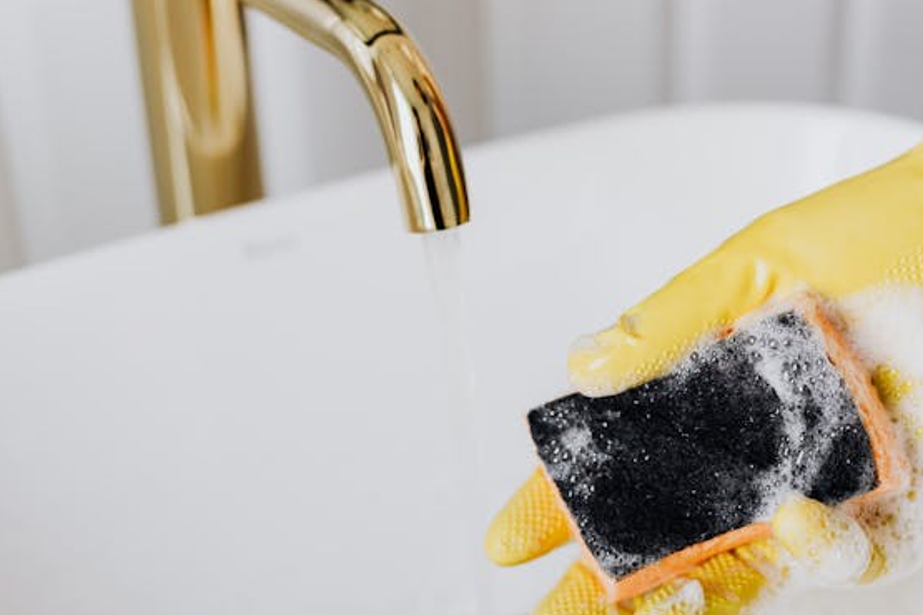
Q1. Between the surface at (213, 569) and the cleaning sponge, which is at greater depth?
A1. the surface at (213, 569)

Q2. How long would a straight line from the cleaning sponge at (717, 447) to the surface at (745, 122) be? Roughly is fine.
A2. ~23 centimetres

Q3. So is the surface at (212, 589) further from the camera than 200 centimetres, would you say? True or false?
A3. false

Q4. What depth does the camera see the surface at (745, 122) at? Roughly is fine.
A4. ~83 centimetres

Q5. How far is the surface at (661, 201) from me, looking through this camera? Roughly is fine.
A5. ~83 centimetres

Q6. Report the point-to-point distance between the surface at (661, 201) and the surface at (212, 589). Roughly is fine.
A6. ~21 centimetres

